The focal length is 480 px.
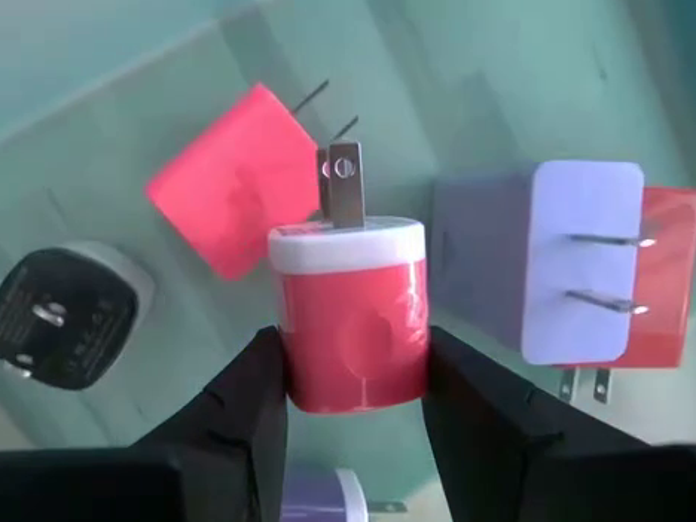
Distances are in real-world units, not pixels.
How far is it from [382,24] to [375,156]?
1.57 inches

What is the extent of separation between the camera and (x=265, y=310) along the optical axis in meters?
0.151

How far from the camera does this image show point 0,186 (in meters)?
0.129

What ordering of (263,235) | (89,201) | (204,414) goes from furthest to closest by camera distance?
(89,201) > (263,235) > (204,414)

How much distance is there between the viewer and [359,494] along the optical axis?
0.496ft

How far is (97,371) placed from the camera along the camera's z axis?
0.106m

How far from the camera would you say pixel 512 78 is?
158 mm

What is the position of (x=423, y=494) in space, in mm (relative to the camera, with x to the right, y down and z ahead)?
(26, 83, 172)

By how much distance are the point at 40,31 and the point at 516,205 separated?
0.134 metres

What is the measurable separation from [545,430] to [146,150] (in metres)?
0.124

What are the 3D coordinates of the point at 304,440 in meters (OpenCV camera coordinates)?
(-0.015, 0.060, 0.160)

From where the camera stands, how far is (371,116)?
0.492ft

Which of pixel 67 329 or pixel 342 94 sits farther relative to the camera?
pixel 342 94

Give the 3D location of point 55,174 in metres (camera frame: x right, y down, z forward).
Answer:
(-0.084, -0.025, 0.132)

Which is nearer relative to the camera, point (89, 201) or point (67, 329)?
point (67, 329)

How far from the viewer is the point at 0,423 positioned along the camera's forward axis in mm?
137

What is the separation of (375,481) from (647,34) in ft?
0.574

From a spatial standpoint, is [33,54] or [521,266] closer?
[521,266]

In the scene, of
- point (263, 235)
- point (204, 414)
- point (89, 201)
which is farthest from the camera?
point (89, 201)

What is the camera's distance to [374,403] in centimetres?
9.0

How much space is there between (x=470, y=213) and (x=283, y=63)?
7.1cm

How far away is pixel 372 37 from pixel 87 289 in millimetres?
108

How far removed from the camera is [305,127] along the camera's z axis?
5.76 inches
